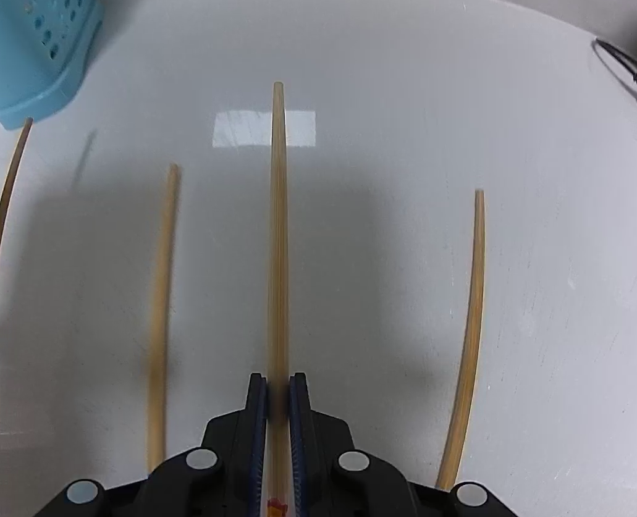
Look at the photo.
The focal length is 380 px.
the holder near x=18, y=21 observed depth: 0.145 meters
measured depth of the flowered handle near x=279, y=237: 0.186 meters
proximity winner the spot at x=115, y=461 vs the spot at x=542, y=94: the spot at x=115, y=461
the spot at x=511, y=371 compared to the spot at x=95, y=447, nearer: the spot at x=95, y=447
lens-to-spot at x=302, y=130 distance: 0.215 meters
